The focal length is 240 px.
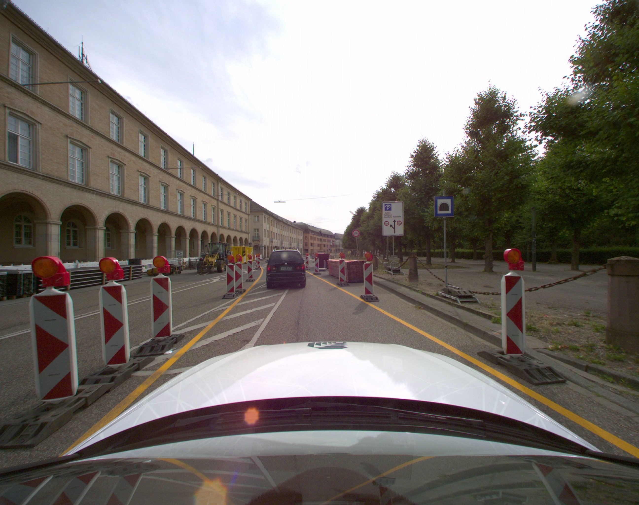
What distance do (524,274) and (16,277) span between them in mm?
23205

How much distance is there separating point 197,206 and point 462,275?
31867 millimetres

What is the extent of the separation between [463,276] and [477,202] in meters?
4.54

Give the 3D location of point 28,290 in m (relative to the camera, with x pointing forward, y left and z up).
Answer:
(9.42, 11.66, -1.53)

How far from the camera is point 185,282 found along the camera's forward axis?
13.5 meters

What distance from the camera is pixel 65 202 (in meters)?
14.7

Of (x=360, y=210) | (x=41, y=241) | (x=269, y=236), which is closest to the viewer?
(x=41, y=241)

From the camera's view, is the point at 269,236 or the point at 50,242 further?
the point at 269,236

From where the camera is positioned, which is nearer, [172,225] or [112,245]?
[112,245]

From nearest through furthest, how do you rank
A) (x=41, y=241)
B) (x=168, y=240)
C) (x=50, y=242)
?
(x=50, y=242) → (x=41, y=241) → (x=168, y=240)

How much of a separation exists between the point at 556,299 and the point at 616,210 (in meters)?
4.66

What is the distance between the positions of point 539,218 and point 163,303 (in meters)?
21.9

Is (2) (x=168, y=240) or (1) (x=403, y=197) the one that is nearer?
(1) (x=403, y=197)

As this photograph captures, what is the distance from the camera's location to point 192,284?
507 inches

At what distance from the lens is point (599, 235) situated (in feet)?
84.6

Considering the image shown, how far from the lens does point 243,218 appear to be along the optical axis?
166ft

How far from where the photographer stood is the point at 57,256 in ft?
46.8

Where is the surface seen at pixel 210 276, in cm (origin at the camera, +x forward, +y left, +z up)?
(1750, 830, -180)

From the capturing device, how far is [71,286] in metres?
11.3

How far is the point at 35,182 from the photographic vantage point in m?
13.0

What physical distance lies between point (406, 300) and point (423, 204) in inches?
661

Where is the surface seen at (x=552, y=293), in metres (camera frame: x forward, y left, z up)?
(7.32, -6.99, -1.28)

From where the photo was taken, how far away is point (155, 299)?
13.2ft
